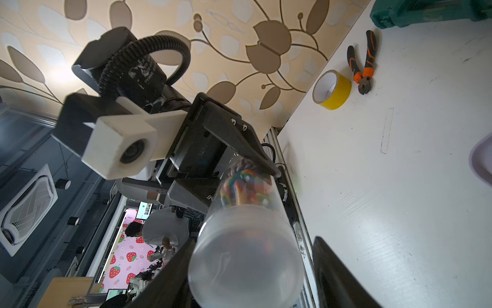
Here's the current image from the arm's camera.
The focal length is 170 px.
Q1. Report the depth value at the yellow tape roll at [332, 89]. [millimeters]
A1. Around 477mm

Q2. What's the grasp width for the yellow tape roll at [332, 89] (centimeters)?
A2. Around 10.0cm

